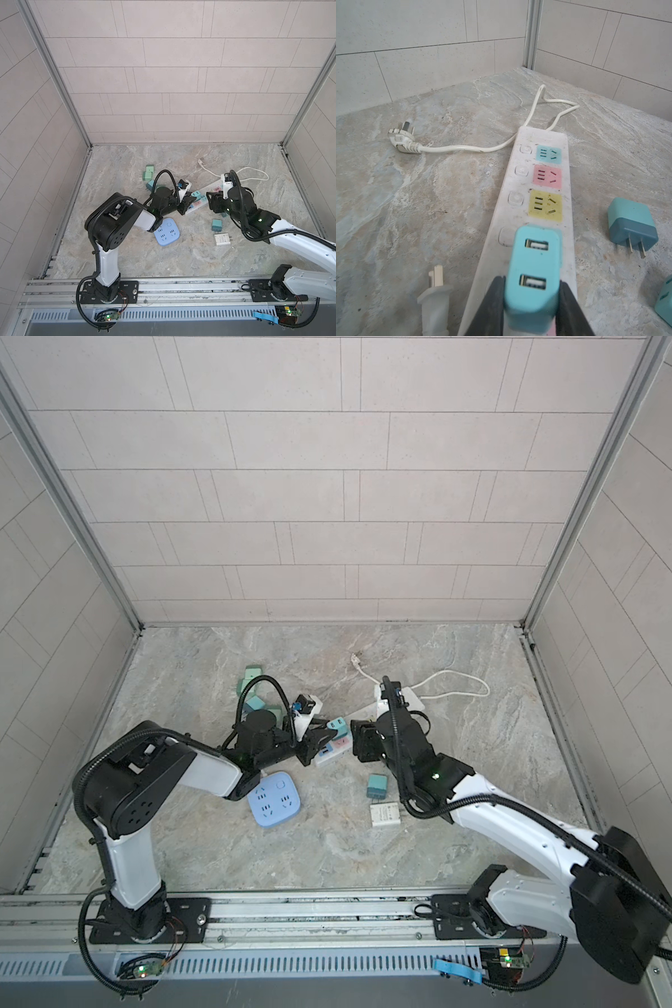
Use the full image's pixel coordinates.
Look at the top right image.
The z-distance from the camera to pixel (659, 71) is 17.5 in.
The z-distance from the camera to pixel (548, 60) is 24.7 in.
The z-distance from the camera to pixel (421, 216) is 8.2 in.
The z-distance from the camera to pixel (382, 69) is 15.3 in.
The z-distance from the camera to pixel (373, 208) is 8.4 in.
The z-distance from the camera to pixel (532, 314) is 2.9 in.
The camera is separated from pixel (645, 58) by 17.9 in.
